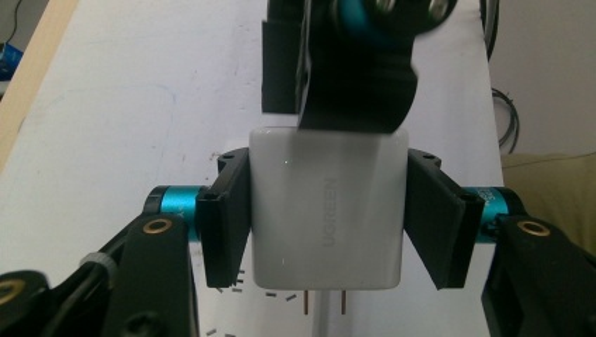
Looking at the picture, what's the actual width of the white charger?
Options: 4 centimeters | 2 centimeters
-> 4 centimeters
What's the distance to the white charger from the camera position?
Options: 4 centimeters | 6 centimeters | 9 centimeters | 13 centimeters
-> 9 centimeters
